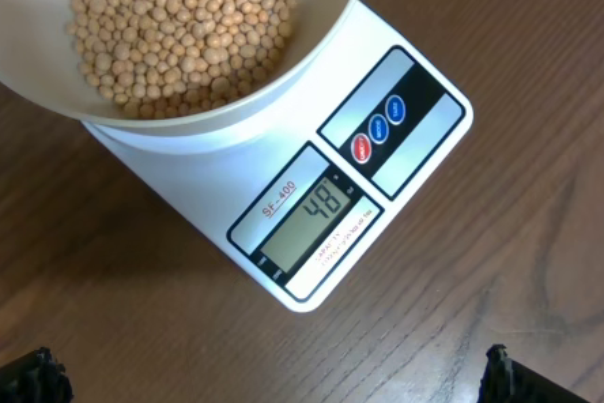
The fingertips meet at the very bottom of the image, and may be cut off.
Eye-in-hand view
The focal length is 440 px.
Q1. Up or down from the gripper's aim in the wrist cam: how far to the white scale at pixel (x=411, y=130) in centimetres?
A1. Up by 1.2 cm

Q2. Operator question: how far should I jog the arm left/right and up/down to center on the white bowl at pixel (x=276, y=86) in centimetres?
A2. Right by 0.0 cm, up by 4.8 cm

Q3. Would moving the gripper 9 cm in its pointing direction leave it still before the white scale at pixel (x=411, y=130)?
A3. Yes

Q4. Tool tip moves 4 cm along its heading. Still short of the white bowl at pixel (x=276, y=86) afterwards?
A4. Yes

